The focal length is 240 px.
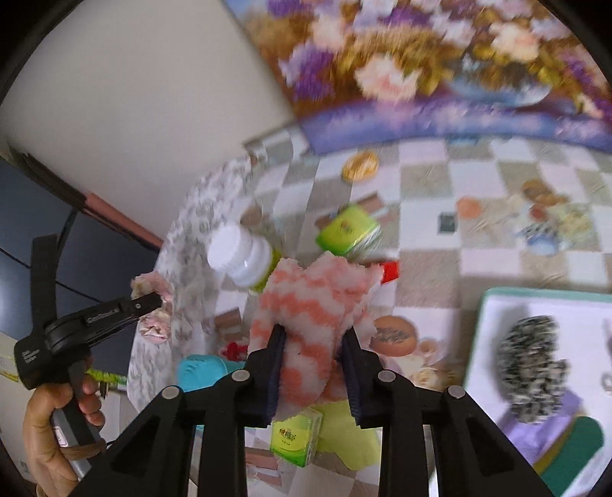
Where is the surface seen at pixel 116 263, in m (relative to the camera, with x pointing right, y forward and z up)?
(-1.128, 1.026, 0.034)

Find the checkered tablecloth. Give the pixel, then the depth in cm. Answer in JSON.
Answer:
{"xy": [428, 207], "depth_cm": 23.1}

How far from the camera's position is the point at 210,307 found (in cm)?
35.6

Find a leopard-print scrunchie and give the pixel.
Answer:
[532, 367]

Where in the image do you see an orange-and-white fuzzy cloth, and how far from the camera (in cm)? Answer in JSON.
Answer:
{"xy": [310, 305], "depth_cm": 10.9}

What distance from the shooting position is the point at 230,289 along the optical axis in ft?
1.130

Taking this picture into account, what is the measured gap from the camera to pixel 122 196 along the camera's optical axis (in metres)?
0.883

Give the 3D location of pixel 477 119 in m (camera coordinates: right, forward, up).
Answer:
(0.222, 0.203, 0.198)

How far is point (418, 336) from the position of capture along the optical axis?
193 mm

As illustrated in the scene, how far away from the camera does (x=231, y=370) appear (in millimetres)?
193

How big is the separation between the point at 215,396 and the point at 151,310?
0.142 meters

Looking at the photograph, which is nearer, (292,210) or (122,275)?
(292,210)

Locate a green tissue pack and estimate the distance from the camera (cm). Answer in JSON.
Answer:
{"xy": [348, 231], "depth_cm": 24.8}

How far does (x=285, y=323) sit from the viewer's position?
11.2 cm

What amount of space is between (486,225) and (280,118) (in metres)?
0.433

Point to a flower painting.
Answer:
(439, 64)

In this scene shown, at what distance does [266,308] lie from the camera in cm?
12.6

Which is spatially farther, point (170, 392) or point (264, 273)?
point (264, 273)

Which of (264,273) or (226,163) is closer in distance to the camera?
(264,273)

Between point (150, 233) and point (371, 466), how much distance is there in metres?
1.643

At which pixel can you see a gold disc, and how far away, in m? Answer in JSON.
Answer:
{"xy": [360, 164], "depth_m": 0.284}

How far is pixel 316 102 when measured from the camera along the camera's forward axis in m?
0.279

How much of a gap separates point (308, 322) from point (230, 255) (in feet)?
0.437
